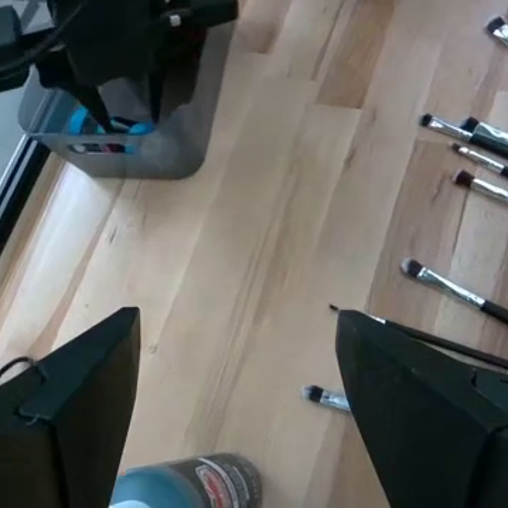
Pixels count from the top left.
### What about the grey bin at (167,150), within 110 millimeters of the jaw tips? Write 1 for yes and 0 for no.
0

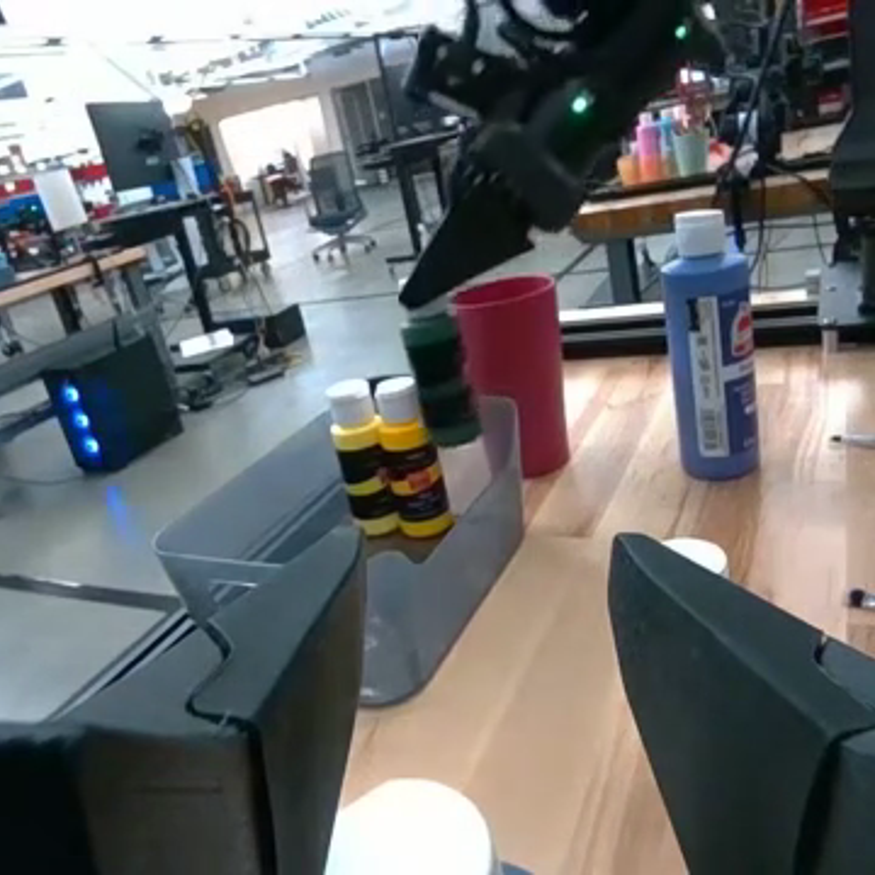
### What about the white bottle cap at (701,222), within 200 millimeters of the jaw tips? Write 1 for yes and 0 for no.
0

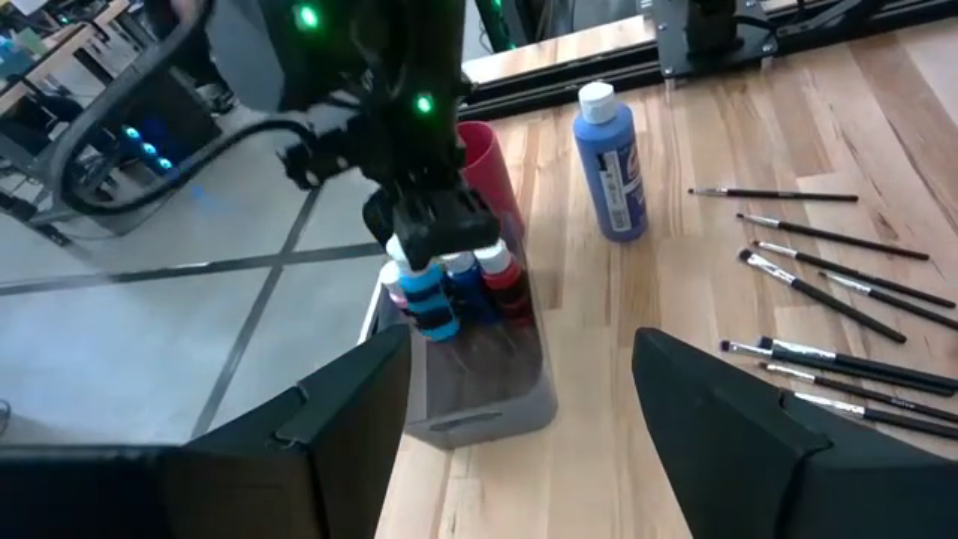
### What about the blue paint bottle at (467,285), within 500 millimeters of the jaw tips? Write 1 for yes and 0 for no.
1

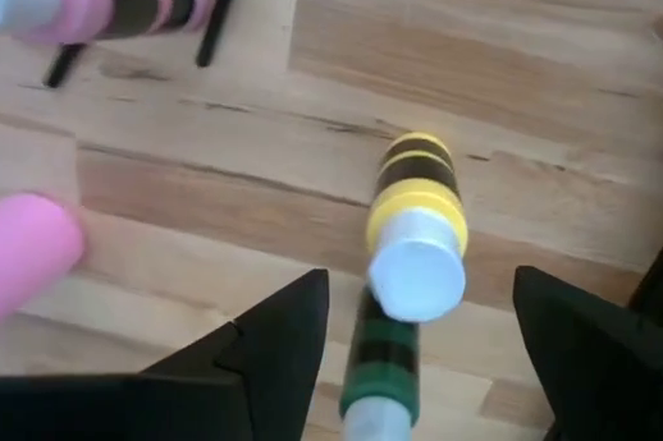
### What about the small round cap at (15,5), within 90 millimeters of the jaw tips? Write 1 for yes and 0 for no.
0

